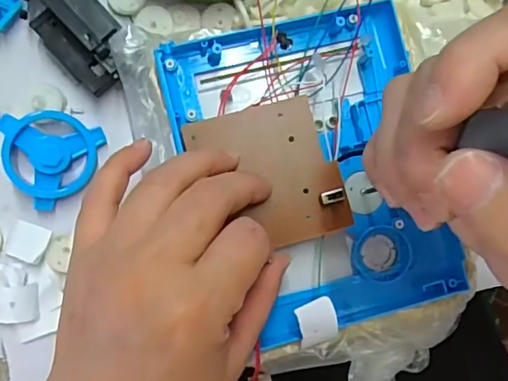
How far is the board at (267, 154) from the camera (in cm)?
26.6
